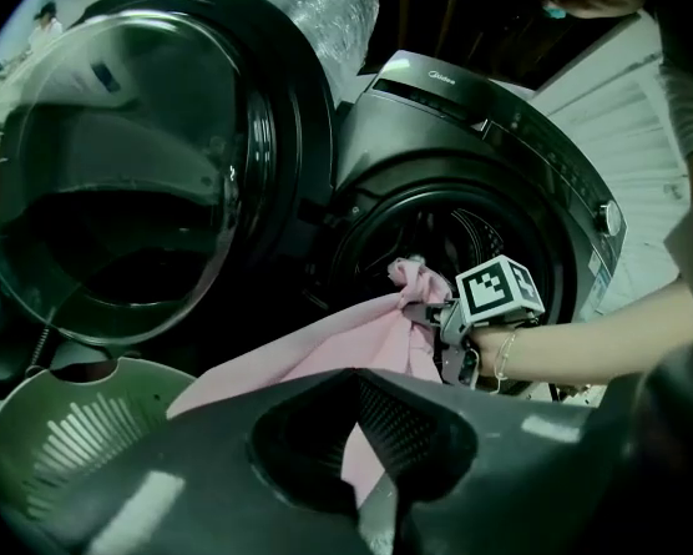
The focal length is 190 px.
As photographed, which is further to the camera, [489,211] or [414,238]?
[414,238]

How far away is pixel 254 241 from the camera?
0.200 m

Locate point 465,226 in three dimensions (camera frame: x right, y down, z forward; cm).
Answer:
(42.9, -18.5, 59.7)

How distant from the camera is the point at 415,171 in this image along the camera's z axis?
240 mm

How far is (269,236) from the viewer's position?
0.696ft

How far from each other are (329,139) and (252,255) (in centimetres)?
16.3

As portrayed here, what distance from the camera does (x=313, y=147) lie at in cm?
18.4

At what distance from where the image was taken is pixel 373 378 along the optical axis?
3.60 inches

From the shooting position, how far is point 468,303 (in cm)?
19.5

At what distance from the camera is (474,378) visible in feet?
0.630

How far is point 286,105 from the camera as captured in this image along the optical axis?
144mm

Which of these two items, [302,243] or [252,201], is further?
[302,243]

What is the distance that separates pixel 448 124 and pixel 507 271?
22.2 centimetres

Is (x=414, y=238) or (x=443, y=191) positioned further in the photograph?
(x=414, y=238)

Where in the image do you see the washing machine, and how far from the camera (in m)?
(486, 141), 0.196 m

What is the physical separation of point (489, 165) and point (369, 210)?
192 mm

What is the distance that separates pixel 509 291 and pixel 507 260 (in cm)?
4.0

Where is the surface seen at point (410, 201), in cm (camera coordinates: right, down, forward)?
(9.3, -11.1, 25.4)
